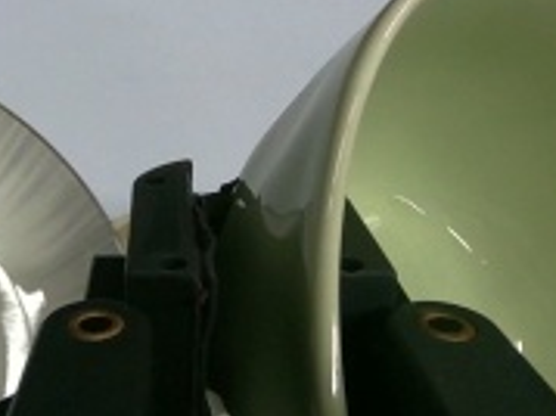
Q1. Is the separation between the point at x=228, y=274 and the camera under 70 mm? Answer in JSON.
A1. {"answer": false}

Q2. So which is further, the point at x=231, y=296 or the point at x=377, y=162? Answer in JSON.
A2. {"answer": "point at x=377, y=162"}

Q3. Measure the straight-line distance from the point at x=231, y=296 to the point at x=7, y=150. (in mm) Roughly is fine. Answer in JSON.
A3. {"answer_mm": 133}

